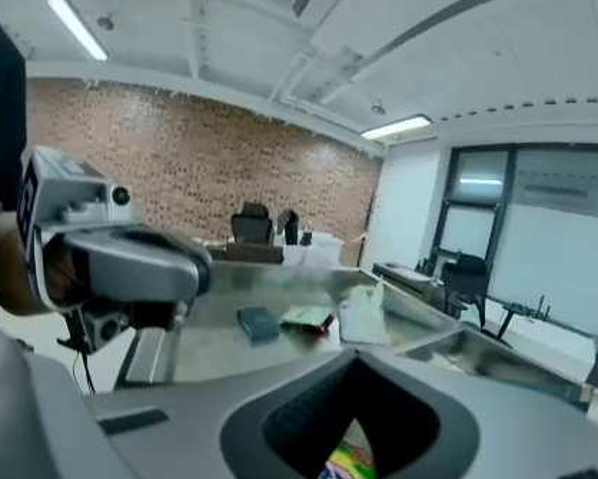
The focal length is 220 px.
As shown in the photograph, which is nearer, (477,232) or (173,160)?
(477,232)

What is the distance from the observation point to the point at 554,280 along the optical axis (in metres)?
1.305

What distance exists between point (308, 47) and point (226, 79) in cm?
163.8

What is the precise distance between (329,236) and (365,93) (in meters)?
2.302

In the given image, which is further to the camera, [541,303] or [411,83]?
[411,83]

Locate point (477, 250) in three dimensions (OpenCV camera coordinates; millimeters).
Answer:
(2354, 161, 2256)

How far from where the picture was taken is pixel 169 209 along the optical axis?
3.255m

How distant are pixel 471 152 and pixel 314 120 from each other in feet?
8.293

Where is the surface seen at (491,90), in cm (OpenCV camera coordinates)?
(192.7, -164.8, 142.7)

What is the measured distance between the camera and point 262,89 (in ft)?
9.774

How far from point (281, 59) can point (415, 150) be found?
2464mm

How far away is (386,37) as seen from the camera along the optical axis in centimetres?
115.9

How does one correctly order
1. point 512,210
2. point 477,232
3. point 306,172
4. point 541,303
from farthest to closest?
point 306,172 > point 477,232 > point 512,210 > point 541,303

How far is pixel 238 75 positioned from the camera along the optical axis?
2.677 meters

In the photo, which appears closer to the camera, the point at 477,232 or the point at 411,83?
the point at 411,83

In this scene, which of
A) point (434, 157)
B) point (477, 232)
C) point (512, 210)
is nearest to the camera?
point (512, 210)

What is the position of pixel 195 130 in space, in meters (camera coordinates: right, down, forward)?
(-1.614, -1.589, 3.068)

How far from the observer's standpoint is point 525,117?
134.7 centimetres

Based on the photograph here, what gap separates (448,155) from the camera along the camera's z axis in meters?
2.686

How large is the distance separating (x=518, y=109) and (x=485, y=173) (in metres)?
0.990

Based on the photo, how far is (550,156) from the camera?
1357 millimetres

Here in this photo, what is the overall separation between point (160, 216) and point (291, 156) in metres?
2.237

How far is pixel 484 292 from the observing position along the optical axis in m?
1.466
